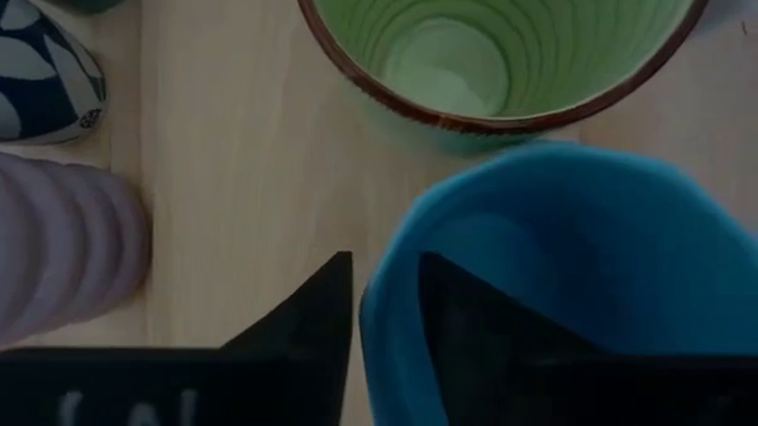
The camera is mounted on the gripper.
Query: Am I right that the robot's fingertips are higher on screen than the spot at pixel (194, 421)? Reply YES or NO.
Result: YES.
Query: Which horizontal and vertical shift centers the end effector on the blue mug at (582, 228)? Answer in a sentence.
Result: Centering the claw on the blue mug at (582, 228) means moving it 5.6 centimetres to the right and 0.8 centimetres up.
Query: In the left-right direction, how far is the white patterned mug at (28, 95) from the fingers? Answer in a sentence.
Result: Seen from the wrist camera, the white patterned mug at (28, 95) is offset from the fingertips by 16.3 centimetres to the left.
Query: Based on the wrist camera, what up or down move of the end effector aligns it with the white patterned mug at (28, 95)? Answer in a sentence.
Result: The gripper's vertical error to the white patterned mug at (28, 95), expressed in its own frame, is 3.8 centimetres up.
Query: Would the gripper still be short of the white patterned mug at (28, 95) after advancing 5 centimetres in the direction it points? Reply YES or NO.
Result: YES
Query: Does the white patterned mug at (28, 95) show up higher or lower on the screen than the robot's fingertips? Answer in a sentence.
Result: The white patterned mug at (28, 95) is higher in the shot.
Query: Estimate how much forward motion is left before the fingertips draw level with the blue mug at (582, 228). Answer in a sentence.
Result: Along the tool axis, the blue mug at (582, 228) sits beyond the tool tip by 1.2 centimetres.
